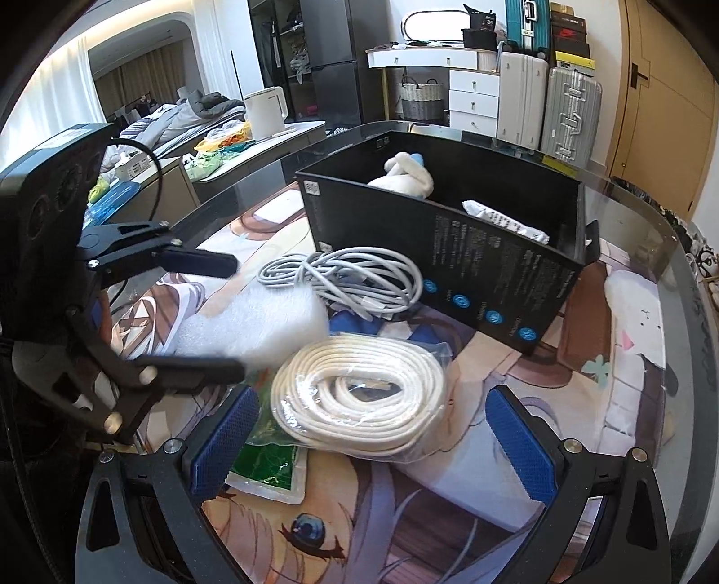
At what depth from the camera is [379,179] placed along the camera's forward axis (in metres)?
0.170

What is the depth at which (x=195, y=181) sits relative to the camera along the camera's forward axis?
70.1 centimetres

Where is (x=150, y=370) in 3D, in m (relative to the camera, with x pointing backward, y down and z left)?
(-0.088, 0.026, 0.096)

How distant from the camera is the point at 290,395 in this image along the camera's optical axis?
0.118m

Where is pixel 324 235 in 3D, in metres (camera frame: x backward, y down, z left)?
(-0.195, -0.055, 0.036)

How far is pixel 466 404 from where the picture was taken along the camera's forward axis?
5.27 inches

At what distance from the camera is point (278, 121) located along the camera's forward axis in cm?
89.8

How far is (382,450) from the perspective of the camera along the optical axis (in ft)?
0.341

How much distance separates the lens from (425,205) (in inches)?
4.90

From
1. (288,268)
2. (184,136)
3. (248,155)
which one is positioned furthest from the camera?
(184,136)

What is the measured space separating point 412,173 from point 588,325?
6.74 inches

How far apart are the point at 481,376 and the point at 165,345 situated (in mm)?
228

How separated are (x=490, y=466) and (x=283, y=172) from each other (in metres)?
0.434

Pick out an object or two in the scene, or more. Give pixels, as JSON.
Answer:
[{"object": "white packet", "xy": [503, 222]}]

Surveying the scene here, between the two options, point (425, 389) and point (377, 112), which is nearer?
point (425, 389)

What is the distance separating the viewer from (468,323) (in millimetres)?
163

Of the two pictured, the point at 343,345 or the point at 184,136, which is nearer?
the point at 343,345

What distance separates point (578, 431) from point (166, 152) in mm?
1971
